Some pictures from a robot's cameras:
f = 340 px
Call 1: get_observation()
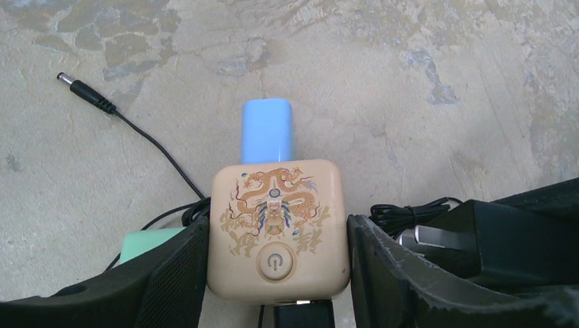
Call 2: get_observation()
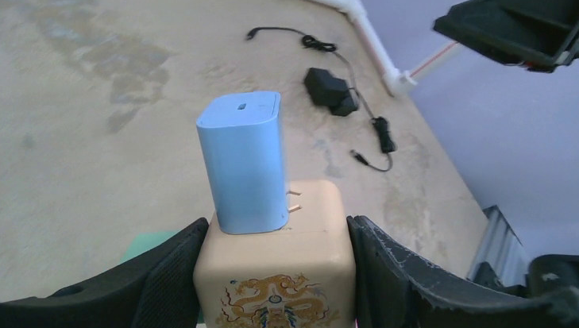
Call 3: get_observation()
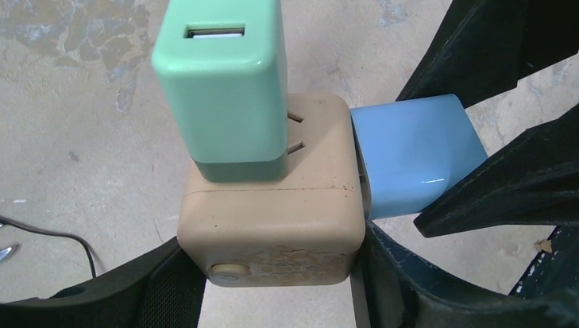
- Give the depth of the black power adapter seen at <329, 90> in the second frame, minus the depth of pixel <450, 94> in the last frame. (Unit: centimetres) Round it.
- 32cm
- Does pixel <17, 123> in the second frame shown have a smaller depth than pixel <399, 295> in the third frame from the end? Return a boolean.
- false
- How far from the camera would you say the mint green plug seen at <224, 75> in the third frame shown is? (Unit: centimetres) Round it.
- 7cm
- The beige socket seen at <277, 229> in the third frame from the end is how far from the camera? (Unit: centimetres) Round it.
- 13cm
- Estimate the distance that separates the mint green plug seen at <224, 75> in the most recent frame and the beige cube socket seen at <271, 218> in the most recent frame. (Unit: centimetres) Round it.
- 4cm
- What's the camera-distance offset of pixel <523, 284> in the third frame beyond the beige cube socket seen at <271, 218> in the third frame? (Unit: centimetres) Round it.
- 21cm
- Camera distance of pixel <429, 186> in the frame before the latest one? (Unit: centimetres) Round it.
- 57cm
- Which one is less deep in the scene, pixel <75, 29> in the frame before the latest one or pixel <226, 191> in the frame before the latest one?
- pixel <226, 191> in the frame before the latest one
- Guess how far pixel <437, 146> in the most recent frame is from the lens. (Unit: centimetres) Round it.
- 11cm
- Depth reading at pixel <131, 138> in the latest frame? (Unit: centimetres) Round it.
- 29cm
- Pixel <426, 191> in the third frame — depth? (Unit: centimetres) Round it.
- 11cm
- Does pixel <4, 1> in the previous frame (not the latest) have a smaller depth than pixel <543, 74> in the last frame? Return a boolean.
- true
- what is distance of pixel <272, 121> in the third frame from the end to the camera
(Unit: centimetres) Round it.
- 17cm
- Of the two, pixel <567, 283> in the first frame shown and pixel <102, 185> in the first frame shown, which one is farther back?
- pixel <102, 185> in the first frame shown
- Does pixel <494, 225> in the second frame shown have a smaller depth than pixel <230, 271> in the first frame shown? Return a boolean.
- false
